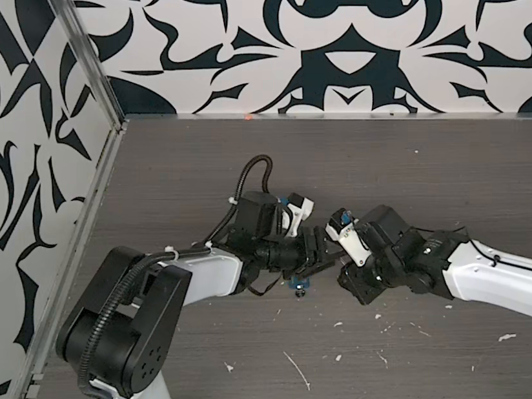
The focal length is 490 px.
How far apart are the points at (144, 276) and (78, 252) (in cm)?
60.6
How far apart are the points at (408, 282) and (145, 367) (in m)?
0.34
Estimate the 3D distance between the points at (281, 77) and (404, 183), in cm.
39.4
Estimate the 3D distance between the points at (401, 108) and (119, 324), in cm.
94.2
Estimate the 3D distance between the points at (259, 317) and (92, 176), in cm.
58.4
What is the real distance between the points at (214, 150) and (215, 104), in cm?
12.0
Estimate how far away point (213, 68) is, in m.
1.17
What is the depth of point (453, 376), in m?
0.85
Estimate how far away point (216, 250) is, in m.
0.69
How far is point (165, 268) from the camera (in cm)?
51.5
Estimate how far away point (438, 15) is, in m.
1.08
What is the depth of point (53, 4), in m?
1.00
